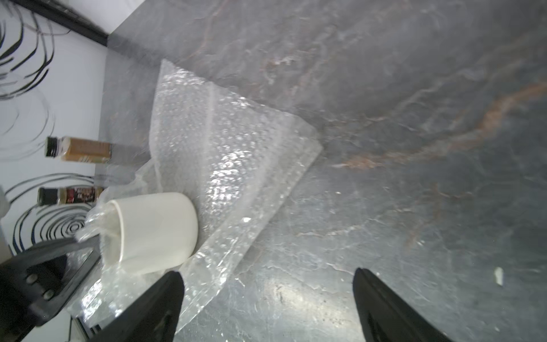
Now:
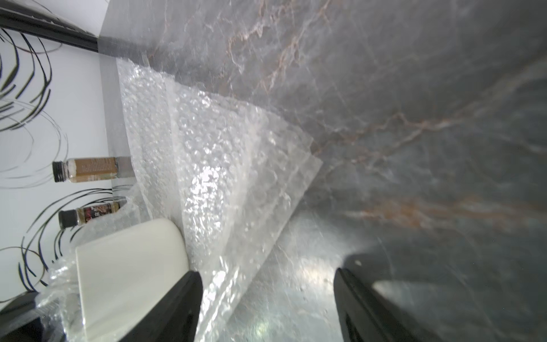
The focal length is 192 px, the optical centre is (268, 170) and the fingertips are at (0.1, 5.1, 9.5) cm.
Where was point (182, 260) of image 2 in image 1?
[194, 227]
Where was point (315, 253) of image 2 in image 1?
[312, 193]
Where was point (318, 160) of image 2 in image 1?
[320, 145]
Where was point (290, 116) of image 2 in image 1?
[304, 112]
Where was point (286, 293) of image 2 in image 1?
[289, 224]
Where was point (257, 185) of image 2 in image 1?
[276, 160]
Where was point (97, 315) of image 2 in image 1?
[131, 253]
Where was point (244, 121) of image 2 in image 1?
[272, 120]
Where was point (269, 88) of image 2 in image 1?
[291, 95]
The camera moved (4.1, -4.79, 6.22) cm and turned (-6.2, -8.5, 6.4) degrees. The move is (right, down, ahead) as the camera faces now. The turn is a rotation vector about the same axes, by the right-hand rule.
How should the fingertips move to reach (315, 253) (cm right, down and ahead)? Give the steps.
In image 1: (312, 193)
Lens distortion: small
Without the rotation = (312, 193) rotated by (6.2, 8.5, -6.4) degrees = (344, 166)
Disparity in y = 166 - 253 = -87 px
Pixels from centre = 166 - 170 = -4 px
Depth = (focal length · move down - pixels from centre · move ahead) / disparity = (192 · (-4.79) - (-4) · 6.22) / (-87) = (-919.68 - (-24.88)) / (-87) = -894.8 / (-87) = 10.3 cm
Right of the camera ≈ 2.6 cm
Down from the camera ≈ 4.2 cm
From the fingertips = (right, down, depth) - fingertips = (2.6, 4.2, 10.3) - (0.1, 5.1, 9.5) = (2.5, -0.9, 0.8) cm
Would the fingertips close on that exact spot? maybe
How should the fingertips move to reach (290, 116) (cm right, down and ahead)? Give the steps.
In image 1: (304, 112)
Lens distortion: small
Without the rotation = (304, 112) rotated by (6.2, 8.5, -6.4) degrees = (328, 80)
Disparity in x = 328 - 290 = 38 px
Pixels from centre = 328 - 268 = 60 px
Depth = (focal length · move right - pixels from centre · move ahead) / disparity = (192 · 4.1 - 60 · 6.22) / 38 = (787.2 - 373.2) / 38 = 414 / 38 = 10.9 cm
Right of the camera ≈ 1.3 cm
Down from the camera ≈ -2.8 cm
From the fingertips = (right, down, depth) - fingertips = (1.3, -2.8, 10.9) - (0.1, 5.1, 9.5) = (1.2, -7.9, 1.4) cm
Would the fingertips close on that exact spot? no
